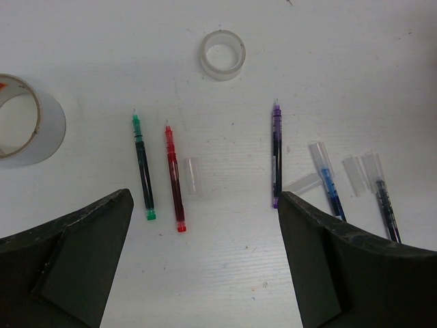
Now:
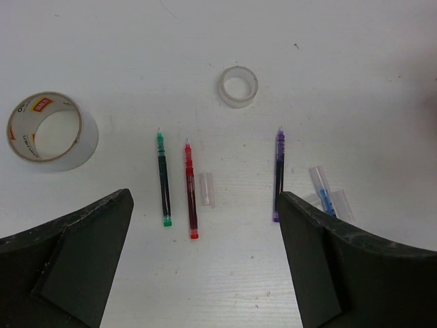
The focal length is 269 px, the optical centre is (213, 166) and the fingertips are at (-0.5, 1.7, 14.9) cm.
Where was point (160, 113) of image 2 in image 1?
[134, 91]
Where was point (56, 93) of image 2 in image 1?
[6, 75]
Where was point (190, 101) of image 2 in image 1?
[168, 75]
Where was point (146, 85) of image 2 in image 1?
[115, 58]
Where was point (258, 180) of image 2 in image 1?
[250, 163]
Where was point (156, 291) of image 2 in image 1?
[143, 289]
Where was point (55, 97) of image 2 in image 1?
[7, 80]
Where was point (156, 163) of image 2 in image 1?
[133, 150]
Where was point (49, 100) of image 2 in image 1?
[1, 84]
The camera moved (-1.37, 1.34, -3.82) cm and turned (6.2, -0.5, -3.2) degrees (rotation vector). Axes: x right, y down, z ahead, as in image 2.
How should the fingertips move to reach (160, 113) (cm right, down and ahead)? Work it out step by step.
Match in image 1: (134, 91)
Lens distortion: small
Without the rotation = (134, 91) rotated by (-6.2, 0.5, 3.2) degrees = (142, 118)
Shift in x = 142 - 160 = -18 px
Pixels from centre = 142 - 213 = -71 px
Depth = (focal length * move right - pixels from centre * move ahead) / shift = (269 * (-1.37) - (-71) * (-3.82)) / (-18) = (-368.53 - 271.22) / (-18) = -639.75 / (-18) = 35.5 cm
Right of the camera = (x - centre x) * depth / focal length = (160 - 213) * 35.5 / 269 = -7.0 cm
Down from the camera = (y - centre y) * depth / focal length = (113 - 166) * 35.5 / 269 = -7.0 cm
From the fingertips = (right, down, depth) - fingertips = (-7.0, -7.0, 35.5) - (-0.5, 1.7, 14.9) = (-6.5, -8.7, 20.6) cm
Between the fingers? no
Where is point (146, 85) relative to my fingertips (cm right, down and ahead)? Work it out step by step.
Match in image 1: (115, 58)
Lens distortion: small
Without the rotation = (115, 58) rotated by (-6.2, 0.5, 3.2) degrees = (126, 86)
Shift in x = 126 - 146 = -20 px
Pixels from centre = 126 - 213 = -87 px
Depth = (focal length * move right - pixels from centre * move ahead) / shift = (269 * (-1.37) - (-87) * (-3.82)) / (-20) = (-368.53 - 332.34) / (-20) = -700.87 / (-20) = 35.0 cm
Right of the camera ≈ -8.8 cm
Down from the camera ≈ -10.7 cm
From the fingertips = (right, down, depth) - fingertips = (-8.8, -10.7, 35.0) - (-0.5, 1.7, 14.9) = (-8.3, -12.4, 20.1) cm
Between the fingers? no
